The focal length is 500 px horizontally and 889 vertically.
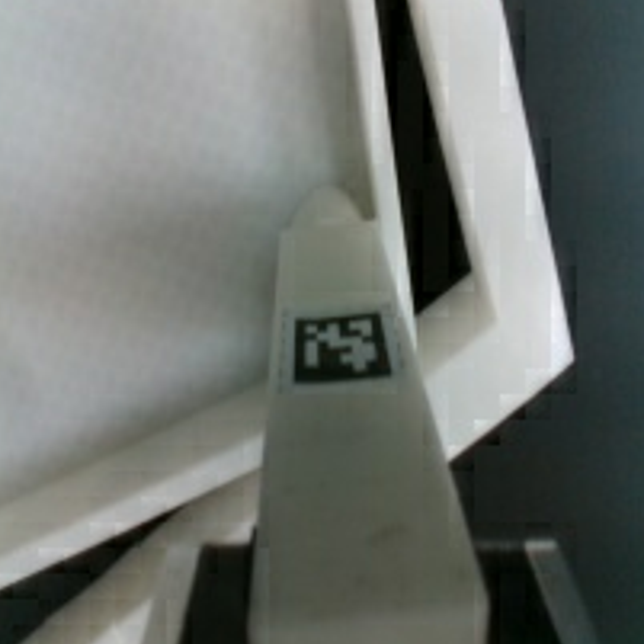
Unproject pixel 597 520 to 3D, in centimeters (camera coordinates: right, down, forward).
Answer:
(11.6, 4.7, 21.3)

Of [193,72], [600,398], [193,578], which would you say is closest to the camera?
[193,578]

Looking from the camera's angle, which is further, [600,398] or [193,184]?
[600,398]

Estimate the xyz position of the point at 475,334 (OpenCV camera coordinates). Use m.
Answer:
(0.051, 0.002, 0.166)

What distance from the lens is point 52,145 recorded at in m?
0.165

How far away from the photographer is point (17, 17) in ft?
0.549

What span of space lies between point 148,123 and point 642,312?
0.186 m

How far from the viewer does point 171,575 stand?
8.1 cm

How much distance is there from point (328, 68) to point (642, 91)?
11.2 cm

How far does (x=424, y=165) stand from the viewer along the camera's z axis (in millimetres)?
174

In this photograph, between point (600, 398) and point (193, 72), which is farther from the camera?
point (600, 398)

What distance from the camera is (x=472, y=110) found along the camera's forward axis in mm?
151

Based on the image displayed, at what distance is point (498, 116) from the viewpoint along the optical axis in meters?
0.151

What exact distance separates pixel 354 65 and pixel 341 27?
1.0 cm

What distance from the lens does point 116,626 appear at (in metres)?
0.186

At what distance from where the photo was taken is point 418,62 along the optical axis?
16.7cm

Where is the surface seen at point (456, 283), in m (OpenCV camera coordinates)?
(0.048, -0.008, 0.181)

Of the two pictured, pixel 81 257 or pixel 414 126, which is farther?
pixel 414 126

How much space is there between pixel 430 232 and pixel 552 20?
57 mm

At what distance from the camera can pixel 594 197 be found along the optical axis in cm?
18.4

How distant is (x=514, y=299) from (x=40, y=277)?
0.146 metres

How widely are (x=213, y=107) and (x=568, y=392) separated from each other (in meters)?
0.149

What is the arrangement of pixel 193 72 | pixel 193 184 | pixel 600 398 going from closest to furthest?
pixel 193 184, pixel 193 72, pixel 600 398
